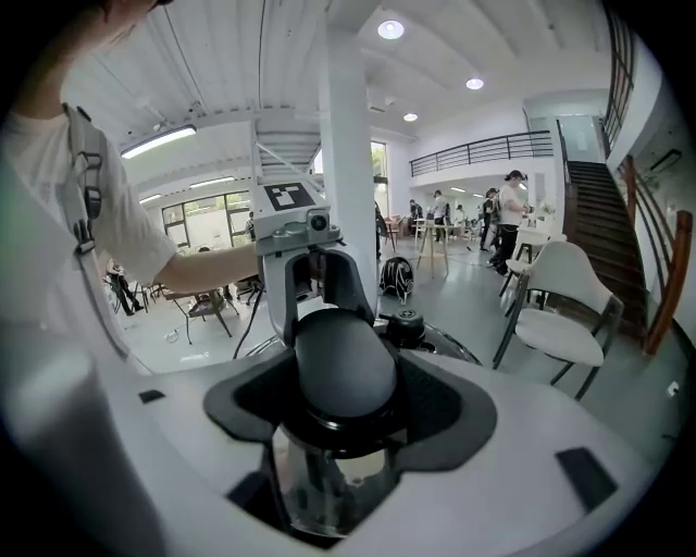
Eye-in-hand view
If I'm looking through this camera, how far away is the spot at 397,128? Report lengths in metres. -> It's roughly 4.969 metres from the lens.
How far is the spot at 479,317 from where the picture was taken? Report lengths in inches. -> Close to 53.5 inches.
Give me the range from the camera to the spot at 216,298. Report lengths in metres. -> Approximately 1.583 metres.
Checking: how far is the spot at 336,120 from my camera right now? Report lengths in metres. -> Close to 0.709 metres.
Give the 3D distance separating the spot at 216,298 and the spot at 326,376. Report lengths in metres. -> The distance is about 2.134 metres.
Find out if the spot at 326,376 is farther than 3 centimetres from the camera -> yes
